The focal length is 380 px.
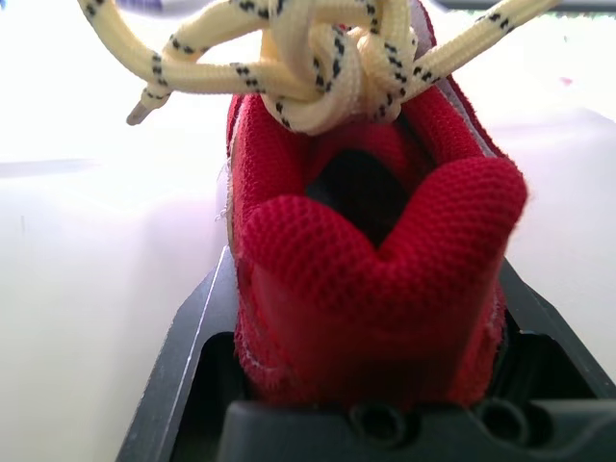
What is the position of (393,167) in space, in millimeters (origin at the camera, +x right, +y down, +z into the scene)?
(16, -11, 69)

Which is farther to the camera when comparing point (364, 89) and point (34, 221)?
point (34, 221)

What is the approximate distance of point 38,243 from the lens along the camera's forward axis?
5.55 inches

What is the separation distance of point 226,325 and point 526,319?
0.053m

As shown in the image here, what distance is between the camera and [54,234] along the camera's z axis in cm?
14.5

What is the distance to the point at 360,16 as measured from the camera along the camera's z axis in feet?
0.174

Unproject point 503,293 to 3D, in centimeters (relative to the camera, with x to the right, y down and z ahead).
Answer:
(3.8, 1.2, 7.2)

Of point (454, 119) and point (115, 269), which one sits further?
point (115, 269)

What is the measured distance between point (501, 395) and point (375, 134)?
0.164 feet

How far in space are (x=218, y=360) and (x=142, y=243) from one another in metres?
0.093

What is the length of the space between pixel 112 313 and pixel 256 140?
0.088 m

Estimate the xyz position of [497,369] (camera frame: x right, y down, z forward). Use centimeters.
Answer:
(3.3, 2.4, 6.4)

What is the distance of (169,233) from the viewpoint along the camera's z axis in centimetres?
14.8

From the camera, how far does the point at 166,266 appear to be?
135 millimetres

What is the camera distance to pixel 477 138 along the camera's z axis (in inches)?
2.54

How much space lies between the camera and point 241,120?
0.216 ft

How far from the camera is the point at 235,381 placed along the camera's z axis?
6.3 centimetres

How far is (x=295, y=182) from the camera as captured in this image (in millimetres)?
61

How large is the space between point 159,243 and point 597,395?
13.4cm
